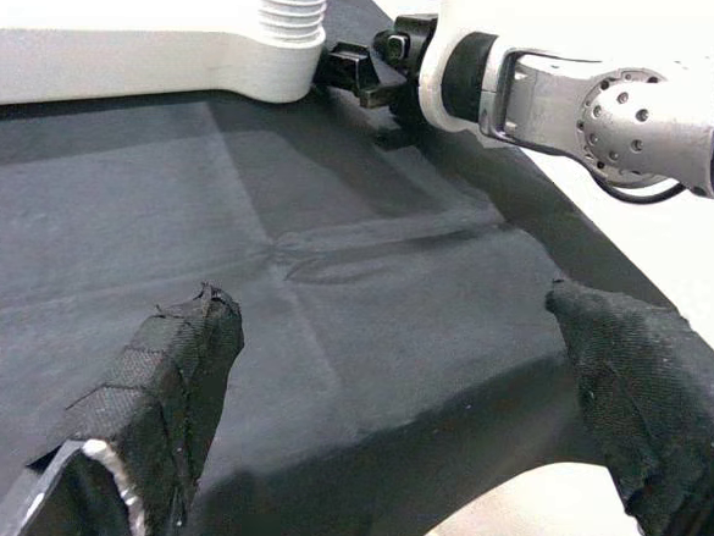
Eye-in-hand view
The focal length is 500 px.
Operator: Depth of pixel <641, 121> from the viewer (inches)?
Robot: 8 in
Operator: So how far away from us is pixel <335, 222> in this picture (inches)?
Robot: 10 in
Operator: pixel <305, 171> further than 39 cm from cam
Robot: nope
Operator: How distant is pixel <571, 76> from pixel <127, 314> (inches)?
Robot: 9 in
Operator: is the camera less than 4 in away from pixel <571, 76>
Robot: nope
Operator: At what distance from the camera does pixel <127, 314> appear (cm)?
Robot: 19 cm
